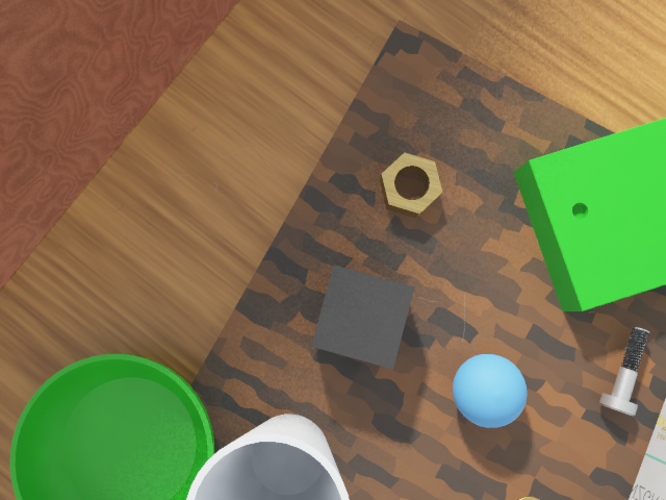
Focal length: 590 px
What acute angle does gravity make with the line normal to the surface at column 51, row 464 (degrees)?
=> about 50 degrees
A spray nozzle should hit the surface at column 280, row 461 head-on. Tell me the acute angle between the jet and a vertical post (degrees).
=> about 0 degrees
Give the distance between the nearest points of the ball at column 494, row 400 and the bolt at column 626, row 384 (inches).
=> about 1.9 inches
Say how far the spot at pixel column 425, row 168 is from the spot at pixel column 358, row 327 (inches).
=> about 4.1 inches
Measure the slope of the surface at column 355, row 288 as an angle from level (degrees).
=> about 0 degrees
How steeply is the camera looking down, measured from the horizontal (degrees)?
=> about 84 degrees
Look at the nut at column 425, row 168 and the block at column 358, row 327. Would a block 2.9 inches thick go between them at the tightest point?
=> no
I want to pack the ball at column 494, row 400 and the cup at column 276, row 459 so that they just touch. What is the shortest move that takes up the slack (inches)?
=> about 2.9 inches
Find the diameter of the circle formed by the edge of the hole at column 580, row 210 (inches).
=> about 0.4 inches
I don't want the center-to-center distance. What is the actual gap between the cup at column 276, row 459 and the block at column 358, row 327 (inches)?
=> about 1.5 inches
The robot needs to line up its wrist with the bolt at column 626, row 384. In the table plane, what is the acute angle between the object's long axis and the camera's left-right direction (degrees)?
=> about 70 degrees
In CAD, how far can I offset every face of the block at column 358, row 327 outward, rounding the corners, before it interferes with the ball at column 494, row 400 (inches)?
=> about 1.5 inches
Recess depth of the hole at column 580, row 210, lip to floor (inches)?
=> about 0.2 inches
